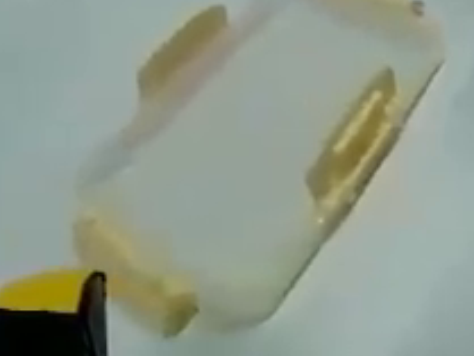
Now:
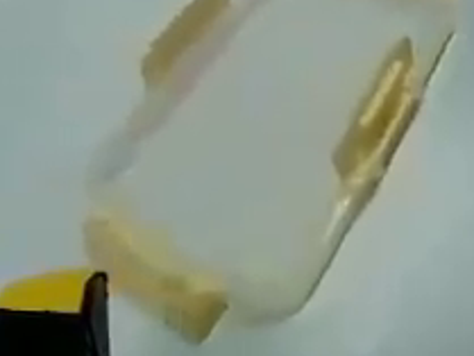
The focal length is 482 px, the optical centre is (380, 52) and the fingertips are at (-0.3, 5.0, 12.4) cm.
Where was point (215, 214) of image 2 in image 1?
[196, 223]
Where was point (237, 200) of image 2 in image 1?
[218, 212]
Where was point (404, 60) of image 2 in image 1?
[385, 90]
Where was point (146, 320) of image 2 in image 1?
[118, 317]
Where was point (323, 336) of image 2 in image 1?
[296, 344]
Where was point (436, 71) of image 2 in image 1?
[421, 101]
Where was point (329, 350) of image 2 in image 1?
out of view
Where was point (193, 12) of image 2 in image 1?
[191, 31]
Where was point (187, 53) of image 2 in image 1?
[183, 69]
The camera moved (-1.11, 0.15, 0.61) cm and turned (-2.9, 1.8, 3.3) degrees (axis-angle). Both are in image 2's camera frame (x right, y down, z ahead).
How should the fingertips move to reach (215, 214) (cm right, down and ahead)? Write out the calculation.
In image 1: (196, 223)
Lens distortion: too large to triangulate
Depth ≈ 16.5 cm
Right of the camera ≈ -6.2 cm
Down from the camera ≈ 6.0 cm
From the fingertips = (right, down, depth) - fingertips = (-6.2, 6.0, 16.5) - (-0.3, 5.0, 12.4) = (-5.9, 1.0, 4.1) cm
Between the fingers? no
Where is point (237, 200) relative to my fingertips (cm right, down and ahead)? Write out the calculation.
In image 1: (218, 212)
Lens distortion: noticeable, but triangulation still works here
With the camera's turn undone = (218, 212) rotated by (2.9, -1.8, -3.3) degrees = (212, 196)
Parallax in x = 212 - 237 = -25 px
Pixels from centre = 212 - 380 = -168 px
Depth = (focal length × move right - pixels from centre × move ahead) / parallax = (482 × (-1.11) - (-168) × 0.61) / (-25) = (-535.02 - (-102.48)) / (-25) = -432.54 / (-25) = 17.3 cm
Right of the camera ≈ -5.5 cm
Down from the camera ≈ 5.7 cm
From the fingertips = (right, down, depth) - fingertips = (-5.5, 5.7, 17.3) - (-0.3, 5.0, 12.4) = (-5.2, 0.7, 4.9) cm
Between the fingers? no
